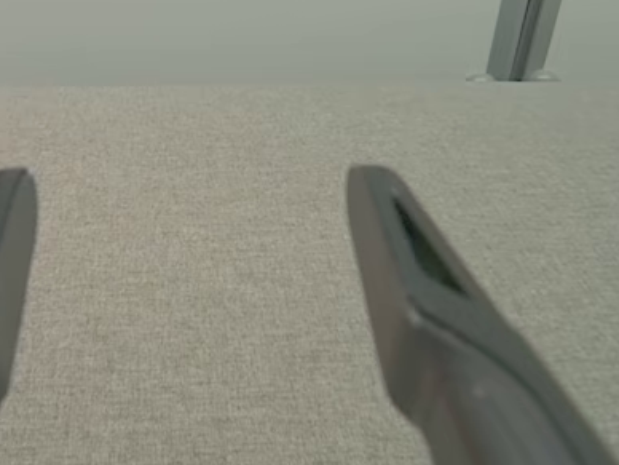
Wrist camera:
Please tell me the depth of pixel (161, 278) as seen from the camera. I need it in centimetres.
Maybe 33 cm.
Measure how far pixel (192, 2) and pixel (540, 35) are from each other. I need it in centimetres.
About 37 cm apart.
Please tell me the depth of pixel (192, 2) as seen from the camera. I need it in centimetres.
Depth: 75 cm.
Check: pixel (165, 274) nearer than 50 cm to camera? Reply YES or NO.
YES
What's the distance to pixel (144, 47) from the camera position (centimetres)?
77 cm, roughly.
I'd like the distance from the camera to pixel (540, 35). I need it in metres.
It's about 0.85 m away.
